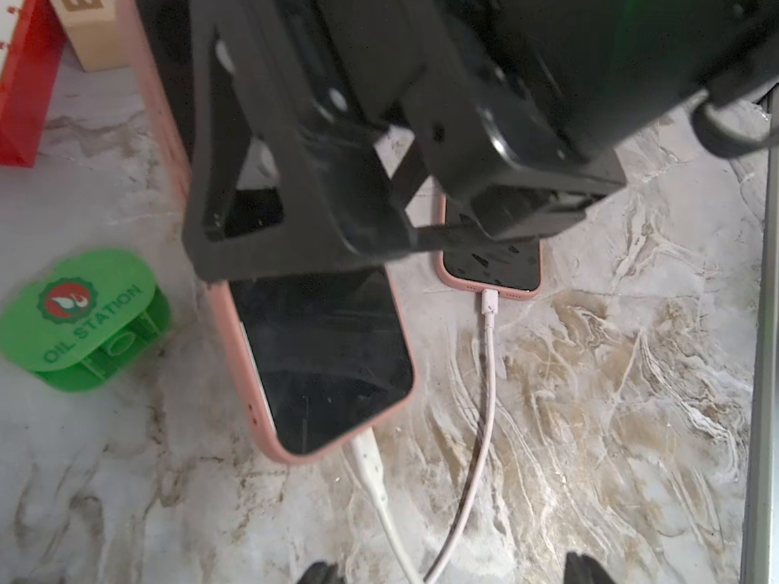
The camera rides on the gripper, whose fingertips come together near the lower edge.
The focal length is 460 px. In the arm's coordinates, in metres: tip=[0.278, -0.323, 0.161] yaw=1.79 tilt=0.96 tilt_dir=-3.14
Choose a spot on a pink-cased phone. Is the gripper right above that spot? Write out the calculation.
Pink-cased phone: pixel (136, 46)
Spot straight below the gripper: (367, 573)
Offset right in the picture ≈ -0.097 m
Offset up in the picture ≈ 0.132 m
Picture right, in the arm's axes = (cos(yaw), sin(yaw)) = (cos(1.79), sin(1.79)) = (-0.217, 0.976)
Picture up, in the arm's axes = (-sin(yaw), cos(yaw)) = (-0.976, -0.217)
Move = offset right * picture right + offset up * picture up = -0.097 * (-0.217, 0.976) + 0.132 * (-0.976, -0.217) = (-0.108, -0.123) m
Goal = tip + move = (0.278, -0.323) + (-0.108, -0.123) = (0.170, -0.446) m
Length of the move = sqrt((-0.108)^2 + (-0.123)^2) = 0.164 m
Lined up (within 0.02 m)? 0.164 >= 0.02, so no
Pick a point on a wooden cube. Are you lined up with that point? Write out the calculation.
Wooden cube: pixel (82, 1)
Spot straight below the gripper: (367, 573)
Offset right in the picture ≈ -0.188 m
Offset up in the picture ≈ 0.272 m
Picture right, in the arm's axes = (cos(yaw), sin(yaw)) = (cos(1.79), sin(1.79)) = (-0.217, 0.976)
Picture up, in the arm's axes = (-sin(yaw), cos(yaw)) = (-0.976, -0.217)
Move = offset right * picture right + offset up * picture up = -0.188 * (-0.217, 0.976) + 0.272 * (-0.976, -0.217) = (-0.225, -0.243) m
Goal = tip + move = (0.278, -0.323) + (-0.225, -0.243) = (0.053, -0.566) m
Length of the move = sqrt((-0.225)^2 + (-0.243)^2) = 0.331 m
Lined up (within 0.02 m)? 0.331 >= 0.02, so no
